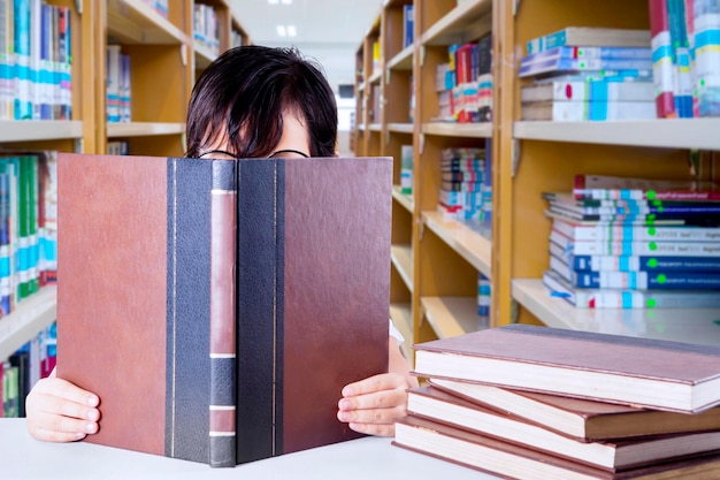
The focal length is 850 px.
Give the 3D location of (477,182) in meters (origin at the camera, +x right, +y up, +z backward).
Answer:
(0.48, 0.23, -3.46)

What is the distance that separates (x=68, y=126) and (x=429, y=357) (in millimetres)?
1678

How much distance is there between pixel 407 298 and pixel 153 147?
1.94m

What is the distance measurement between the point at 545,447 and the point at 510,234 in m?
1.41

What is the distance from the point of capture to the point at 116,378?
0.80 m

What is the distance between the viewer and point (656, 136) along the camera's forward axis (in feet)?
3.96

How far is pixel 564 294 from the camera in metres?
1.81

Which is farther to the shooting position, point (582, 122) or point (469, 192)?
point (469, 192)

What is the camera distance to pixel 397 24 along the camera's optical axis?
5.21m

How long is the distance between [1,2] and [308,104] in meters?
0.95

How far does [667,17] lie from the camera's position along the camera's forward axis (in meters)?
1.38

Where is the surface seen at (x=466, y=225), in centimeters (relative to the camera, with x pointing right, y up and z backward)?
(40, 6, -322)

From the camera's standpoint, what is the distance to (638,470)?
63 cm

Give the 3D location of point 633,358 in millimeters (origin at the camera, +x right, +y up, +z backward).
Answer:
(219, -95, -683)

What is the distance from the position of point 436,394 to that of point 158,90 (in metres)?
3.49

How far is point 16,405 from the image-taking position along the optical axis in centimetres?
215

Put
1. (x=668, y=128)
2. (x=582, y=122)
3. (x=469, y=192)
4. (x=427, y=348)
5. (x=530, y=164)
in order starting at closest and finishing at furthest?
(x=427, y=348) < (x=668, y=128) < (x=582, y=122) < (x=530, y=164) < (x=469, y=192)

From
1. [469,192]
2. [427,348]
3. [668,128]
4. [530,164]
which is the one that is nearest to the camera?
[427,348]

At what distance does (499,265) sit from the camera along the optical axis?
2.07 m

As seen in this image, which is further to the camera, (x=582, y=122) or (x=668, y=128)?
(x=582, y=122)

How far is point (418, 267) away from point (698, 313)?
2.08 meters

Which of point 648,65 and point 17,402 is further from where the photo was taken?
point 17,402

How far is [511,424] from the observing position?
0.68 meters
